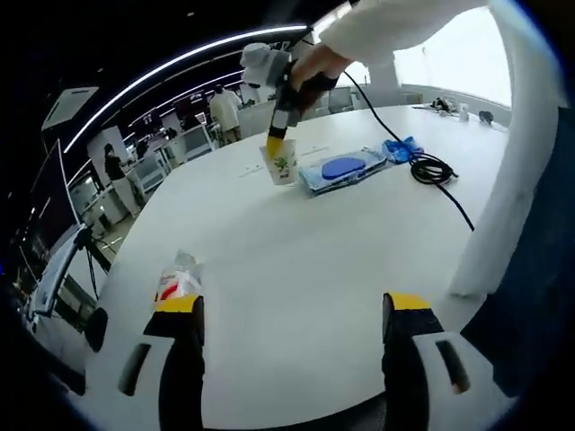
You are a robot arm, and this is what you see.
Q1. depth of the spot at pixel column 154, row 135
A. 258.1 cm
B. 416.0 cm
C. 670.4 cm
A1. A

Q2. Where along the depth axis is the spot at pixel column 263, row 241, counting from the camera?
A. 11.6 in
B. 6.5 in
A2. A

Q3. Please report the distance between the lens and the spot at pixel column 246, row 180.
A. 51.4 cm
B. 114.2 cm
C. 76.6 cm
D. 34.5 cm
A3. A

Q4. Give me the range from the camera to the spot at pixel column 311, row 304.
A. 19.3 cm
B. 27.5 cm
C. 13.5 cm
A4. A

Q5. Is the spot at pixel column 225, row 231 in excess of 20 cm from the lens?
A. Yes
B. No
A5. A

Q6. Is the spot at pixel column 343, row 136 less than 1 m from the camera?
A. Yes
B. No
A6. A

